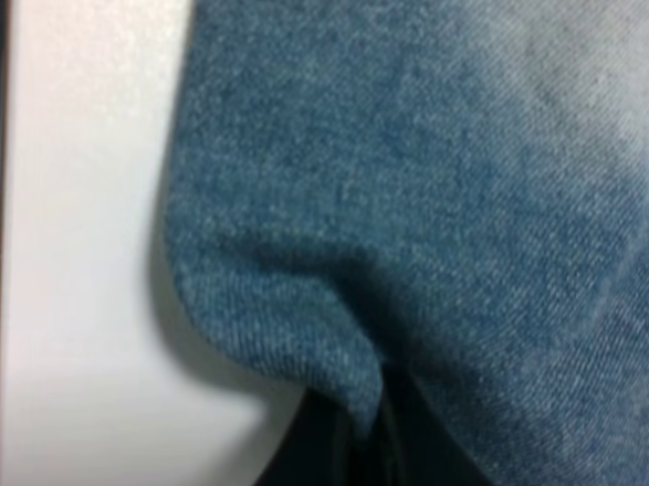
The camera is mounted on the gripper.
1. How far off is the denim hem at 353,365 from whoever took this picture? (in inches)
around 4.1in
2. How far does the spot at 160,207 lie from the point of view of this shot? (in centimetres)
around 10.8cm
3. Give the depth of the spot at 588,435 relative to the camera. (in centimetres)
around 11.8cm
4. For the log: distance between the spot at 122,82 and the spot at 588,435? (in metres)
around 0.098m
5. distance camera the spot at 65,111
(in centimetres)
around 10.3cm
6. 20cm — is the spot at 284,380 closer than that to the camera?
yes
